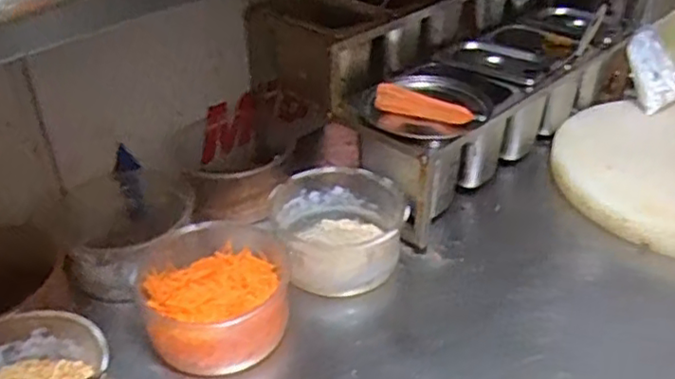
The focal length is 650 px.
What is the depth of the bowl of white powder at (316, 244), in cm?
86.3
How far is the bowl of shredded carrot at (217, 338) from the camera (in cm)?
76.6
